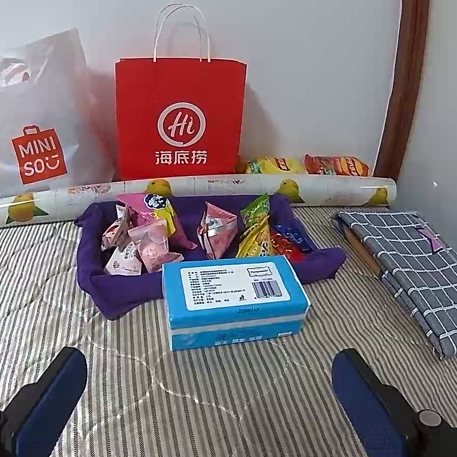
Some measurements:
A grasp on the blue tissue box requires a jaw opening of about 9.9 cm.
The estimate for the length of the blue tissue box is 15.6 cm.
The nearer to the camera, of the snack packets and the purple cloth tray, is the purple cloth tray.
